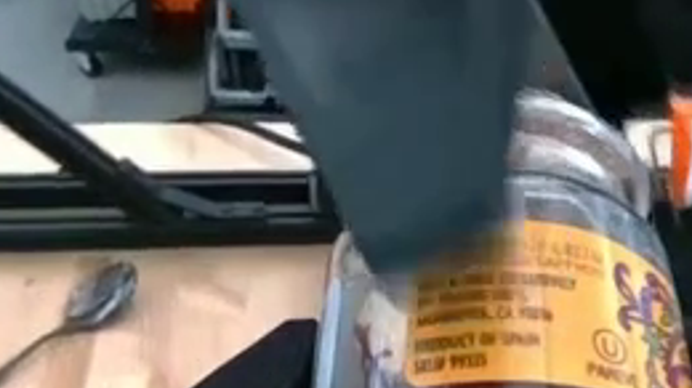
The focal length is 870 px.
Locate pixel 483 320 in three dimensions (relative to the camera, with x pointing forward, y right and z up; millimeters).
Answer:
(77, 12, -11)

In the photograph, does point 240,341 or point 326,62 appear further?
point 240,341

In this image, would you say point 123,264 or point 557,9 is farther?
point 123,264

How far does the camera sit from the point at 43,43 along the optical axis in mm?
2755

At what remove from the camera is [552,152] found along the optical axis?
0.305 ft

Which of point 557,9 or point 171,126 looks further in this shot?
point 171,126

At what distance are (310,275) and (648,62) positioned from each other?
46.3cm

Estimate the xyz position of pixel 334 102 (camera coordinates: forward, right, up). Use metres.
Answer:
(0.080, -0.001, 0.008)

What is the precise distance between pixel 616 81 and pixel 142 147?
0.62m

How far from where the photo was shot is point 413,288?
8.1 centimetres

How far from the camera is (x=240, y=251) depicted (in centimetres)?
62.4

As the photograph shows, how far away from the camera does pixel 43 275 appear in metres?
0.59

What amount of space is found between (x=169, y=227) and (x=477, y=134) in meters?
0.56

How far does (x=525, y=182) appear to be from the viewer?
0.09 metres

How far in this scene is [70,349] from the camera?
21.10 inches

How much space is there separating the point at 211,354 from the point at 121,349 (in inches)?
2.19

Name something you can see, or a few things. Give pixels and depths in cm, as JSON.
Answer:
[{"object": "orange label", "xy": [536, 346], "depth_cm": 7.4}]

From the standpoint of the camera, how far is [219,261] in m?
0.61
